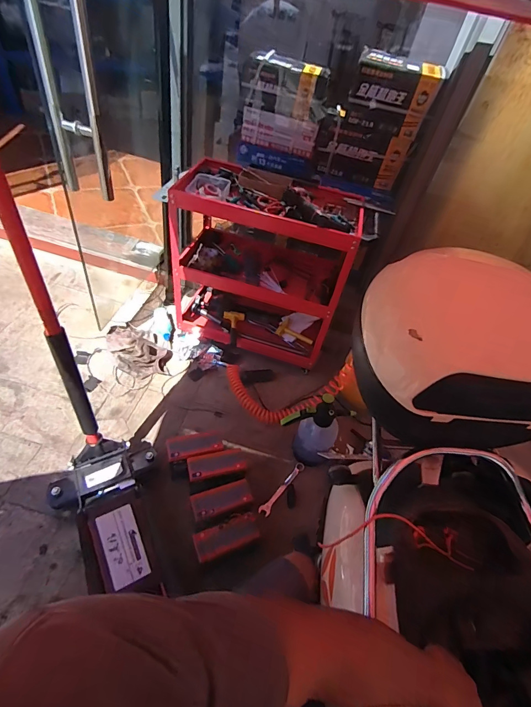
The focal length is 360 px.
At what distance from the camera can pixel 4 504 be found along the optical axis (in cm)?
109.4

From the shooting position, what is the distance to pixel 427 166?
129.6 cm

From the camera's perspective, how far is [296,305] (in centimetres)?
139.6

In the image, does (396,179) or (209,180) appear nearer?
(209,180)

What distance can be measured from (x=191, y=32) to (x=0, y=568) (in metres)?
1.817

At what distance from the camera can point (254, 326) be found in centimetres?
161.3

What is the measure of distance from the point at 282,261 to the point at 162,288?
25.88 inches

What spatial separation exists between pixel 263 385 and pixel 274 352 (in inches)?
7.00

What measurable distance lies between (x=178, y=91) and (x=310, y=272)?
853mm

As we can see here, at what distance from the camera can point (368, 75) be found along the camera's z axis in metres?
1.221

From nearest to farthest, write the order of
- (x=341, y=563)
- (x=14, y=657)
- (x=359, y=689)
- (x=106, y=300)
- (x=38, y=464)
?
1. (x=14, y=657)
2. (x=359, y=689)
3. (x=341, y=563)
4. (x=38, y=464)
5. (x=106, y=300)

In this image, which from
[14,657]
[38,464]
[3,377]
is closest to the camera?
[14,657]

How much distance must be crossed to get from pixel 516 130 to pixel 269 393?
1281mm

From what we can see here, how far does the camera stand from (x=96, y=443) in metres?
1.070

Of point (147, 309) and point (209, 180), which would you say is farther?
point (147, 309)

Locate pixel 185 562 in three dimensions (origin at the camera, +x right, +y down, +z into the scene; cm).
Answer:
(-22.9, 59.7, 101.5)

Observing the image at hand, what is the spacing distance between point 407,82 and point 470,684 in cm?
155.5

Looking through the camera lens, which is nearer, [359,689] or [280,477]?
[359,689]

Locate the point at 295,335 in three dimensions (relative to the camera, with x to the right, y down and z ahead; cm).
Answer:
(13.3, -8.1, 160.7)

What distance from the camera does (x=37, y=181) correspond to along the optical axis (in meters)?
2.251

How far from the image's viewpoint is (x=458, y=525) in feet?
1.974

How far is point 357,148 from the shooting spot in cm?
139.4

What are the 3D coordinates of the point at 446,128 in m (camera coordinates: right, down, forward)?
(0.612, -0.761, 1.201)
